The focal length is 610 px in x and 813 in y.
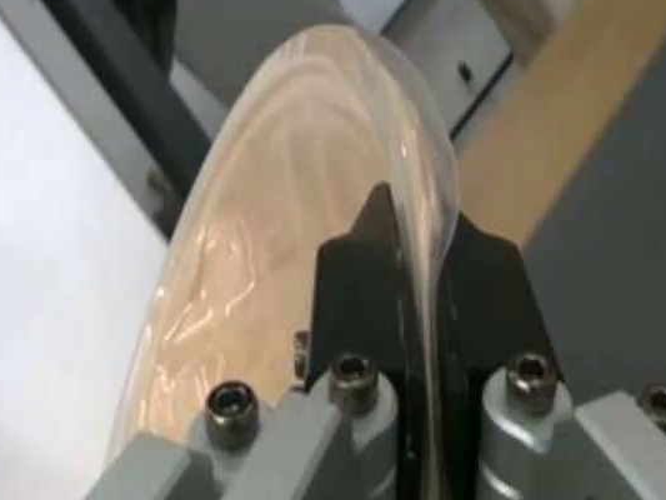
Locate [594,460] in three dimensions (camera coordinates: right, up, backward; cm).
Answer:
(3.4, -2.0, -7.8)

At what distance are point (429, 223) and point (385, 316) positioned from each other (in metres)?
0.023

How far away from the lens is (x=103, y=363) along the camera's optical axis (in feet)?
2.131

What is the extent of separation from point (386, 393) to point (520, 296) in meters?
0.033

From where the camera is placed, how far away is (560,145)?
0.521m

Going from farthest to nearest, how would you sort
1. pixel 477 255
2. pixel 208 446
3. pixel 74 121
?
pixel 74 121 → pixel 477 255 → pixel 208 446

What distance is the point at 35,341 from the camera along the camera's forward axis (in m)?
0.632

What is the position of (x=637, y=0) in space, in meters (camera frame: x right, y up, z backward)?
(0.311, 0.191, -0.599)

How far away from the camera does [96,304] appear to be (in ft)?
2.115

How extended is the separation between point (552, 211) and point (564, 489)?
39.7 cm

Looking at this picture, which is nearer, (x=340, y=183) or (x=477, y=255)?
(x=477, y=255)

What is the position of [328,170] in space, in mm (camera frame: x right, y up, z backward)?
(-2, 18, -183)

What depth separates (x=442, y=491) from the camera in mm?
109

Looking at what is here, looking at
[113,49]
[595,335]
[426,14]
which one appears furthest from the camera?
[426,14]

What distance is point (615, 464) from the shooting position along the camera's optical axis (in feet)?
0.243

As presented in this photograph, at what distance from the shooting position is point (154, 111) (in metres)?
0.770

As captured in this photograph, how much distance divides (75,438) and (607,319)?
0.542 m

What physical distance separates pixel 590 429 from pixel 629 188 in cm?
36.1

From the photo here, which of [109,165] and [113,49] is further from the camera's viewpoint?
[113,49]

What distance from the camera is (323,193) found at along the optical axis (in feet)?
0.612

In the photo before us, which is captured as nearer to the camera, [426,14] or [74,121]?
[74,121]

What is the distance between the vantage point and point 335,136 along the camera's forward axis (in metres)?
0.177

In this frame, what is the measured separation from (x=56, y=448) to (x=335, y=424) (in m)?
0.646
